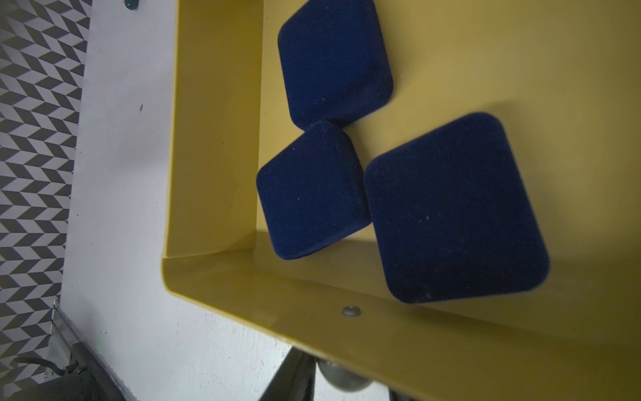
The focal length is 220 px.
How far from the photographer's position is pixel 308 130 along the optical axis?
0.11 metres

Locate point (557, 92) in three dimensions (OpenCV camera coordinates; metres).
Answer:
(0.083, -0.042, 0.084)

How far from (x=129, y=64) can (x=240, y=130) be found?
33.3 centimetres

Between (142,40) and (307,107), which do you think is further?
(142,40)

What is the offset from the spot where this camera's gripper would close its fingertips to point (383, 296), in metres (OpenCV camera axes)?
(0.018, -0.010, 0.018)

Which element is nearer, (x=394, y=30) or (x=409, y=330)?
(x=409, y=330)

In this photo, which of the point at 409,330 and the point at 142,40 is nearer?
the point at 409,330

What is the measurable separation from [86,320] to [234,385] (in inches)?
13.67

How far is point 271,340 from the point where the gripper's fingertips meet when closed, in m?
0.09

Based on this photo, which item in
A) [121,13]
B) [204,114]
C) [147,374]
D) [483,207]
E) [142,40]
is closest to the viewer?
[483,207]

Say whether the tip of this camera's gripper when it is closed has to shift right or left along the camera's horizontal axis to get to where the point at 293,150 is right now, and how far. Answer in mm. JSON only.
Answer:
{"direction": "left", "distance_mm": 28}

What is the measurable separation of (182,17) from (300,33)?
65 millimetres

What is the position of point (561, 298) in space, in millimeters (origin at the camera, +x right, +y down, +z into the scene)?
(81, 30, 81)

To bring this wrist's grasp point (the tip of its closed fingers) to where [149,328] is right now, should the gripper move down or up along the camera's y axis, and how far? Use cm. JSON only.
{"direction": "down", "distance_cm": 7.0}

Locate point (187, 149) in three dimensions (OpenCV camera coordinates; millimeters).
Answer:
(-83, -31, 124)

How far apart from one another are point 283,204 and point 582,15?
0.14 metres

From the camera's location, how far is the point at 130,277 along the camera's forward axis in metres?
0.28

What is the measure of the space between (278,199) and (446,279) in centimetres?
8.7

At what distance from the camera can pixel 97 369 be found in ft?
0.95

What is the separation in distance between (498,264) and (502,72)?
74mm

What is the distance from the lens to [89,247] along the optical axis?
359 mm

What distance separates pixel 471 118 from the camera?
7.9 centimetres

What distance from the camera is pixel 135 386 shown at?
9.79 inches

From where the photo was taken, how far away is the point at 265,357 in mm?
156

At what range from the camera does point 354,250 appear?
0.398ft

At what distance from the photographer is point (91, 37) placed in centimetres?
44.5

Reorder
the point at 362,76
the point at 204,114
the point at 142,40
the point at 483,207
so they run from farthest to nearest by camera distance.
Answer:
the point at 142,40
the point at 204,114
the point at 362,76
the point at 483,207
